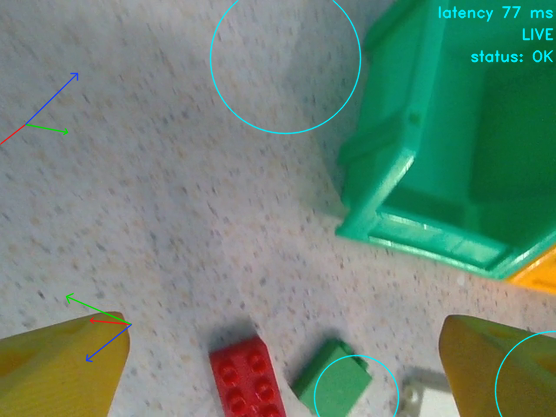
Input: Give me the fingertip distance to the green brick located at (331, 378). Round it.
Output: approx. 13 centimeters
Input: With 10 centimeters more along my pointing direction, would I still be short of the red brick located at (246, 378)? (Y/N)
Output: N
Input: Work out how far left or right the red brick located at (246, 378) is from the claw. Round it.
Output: left by 2 centimeters
